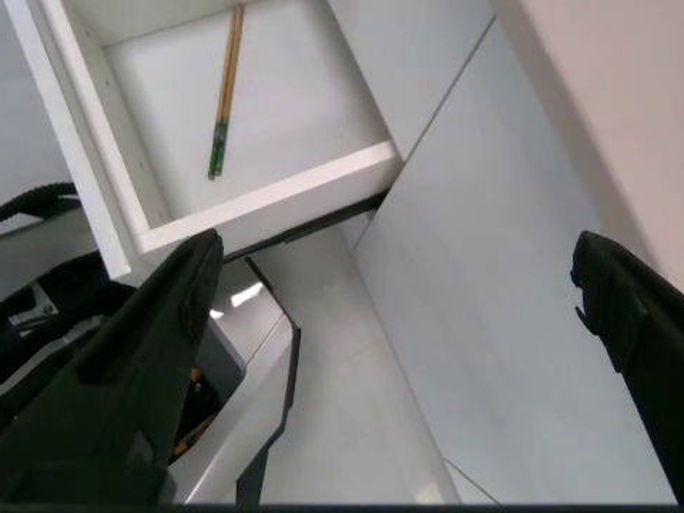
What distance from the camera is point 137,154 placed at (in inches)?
20.13

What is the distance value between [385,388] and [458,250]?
56.4 cm

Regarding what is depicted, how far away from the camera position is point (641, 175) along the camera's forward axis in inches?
6.57

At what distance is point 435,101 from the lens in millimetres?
313

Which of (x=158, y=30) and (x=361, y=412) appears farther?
(x=361, y=412)

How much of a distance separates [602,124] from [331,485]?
84.5cm

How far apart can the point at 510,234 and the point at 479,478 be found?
19.31 inches

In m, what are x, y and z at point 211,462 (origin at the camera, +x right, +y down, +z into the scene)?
(-0.174, 0.277, 0.638)

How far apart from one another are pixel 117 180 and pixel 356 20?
0.823 ft

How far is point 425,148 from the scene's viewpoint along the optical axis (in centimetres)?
36.0

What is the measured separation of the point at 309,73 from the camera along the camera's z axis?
581mm

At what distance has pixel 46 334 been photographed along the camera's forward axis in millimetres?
665

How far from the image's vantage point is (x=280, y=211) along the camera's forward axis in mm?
474

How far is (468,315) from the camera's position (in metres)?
0.424

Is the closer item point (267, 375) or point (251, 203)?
point (251, 203)

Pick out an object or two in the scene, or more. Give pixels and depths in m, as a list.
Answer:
- drawer [272, 193]: 0.434 m
- chopsticks [224, 93]: 0.580 m

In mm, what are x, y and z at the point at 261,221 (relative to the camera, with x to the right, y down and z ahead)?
(-81, -36, 482)

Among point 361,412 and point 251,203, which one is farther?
point 361,412
